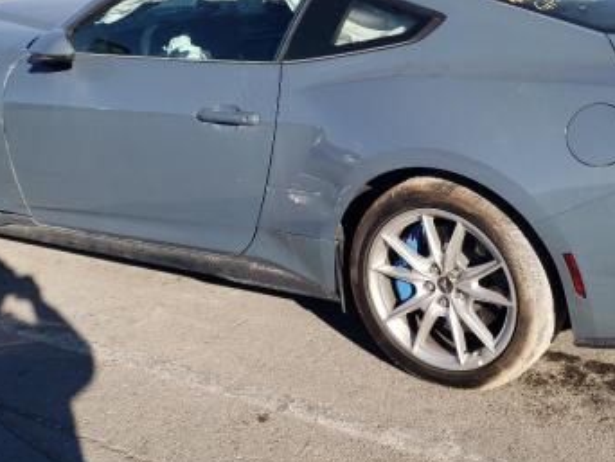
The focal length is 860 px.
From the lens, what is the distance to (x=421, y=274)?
2989 millimetres

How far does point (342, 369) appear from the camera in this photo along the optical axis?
10.8 ft

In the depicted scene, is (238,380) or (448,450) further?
(238,380)

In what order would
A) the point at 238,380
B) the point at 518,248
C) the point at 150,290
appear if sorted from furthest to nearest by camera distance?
the point at 150,290 → the point at 238,380 → the point at 518,248

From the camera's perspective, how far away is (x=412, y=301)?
305 centimetres

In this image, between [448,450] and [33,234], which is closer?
[448,450]

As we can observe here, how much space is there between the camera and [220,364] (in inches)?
134

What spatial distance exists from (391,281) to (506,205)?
562 mm

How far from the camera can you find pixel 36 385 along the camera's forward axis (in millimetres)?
3344

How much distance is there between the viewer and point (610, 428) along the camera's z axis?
279 centimetres

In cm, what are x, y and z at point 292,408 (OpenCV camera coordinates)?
(-5, 62, 307)

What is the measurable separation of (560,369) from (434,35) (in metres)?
1.30

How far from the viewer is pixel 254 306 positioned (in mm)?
3832

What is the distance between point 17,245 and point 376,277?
8.09ft

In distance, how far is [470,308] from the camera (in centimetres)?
295

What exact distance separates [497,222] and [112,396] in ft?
5.04

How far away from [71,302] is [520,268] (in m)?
2.16

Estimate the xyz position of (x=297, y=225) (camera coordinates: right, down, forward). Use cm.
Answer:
(-3, -2, 320)

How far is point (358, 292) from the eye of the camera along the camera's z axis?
314 cm

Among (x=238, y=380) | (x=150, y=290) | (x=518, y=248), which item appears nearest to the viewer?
(x=518, y=248)

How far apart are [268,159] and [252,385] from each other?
832 mm

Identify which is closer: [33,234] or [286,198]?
[286,198]

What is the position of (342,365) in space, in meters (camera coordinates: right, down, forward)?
(0.14, 0.51, 3.31)
